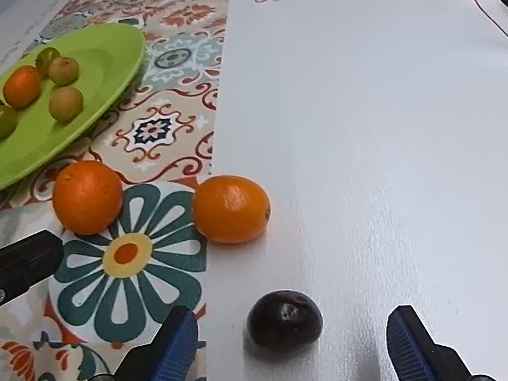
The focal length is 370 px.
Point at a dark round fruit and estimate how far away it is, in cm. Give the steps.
Pixel: (285, 322)
Opposite edges: (248, 333), (319, 310)
Size in the image = √((319 - 248)² + (333 - 310)²) = 75 px
Physical size ≈ 2.8 cm
Depth = focal length × physical size / size in the image = 370 × 2.8 / 75 = 13.8 cm
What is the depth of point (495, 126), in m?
0.206
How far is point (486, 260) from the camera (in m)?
0.156
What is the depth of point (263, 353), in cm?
14.2
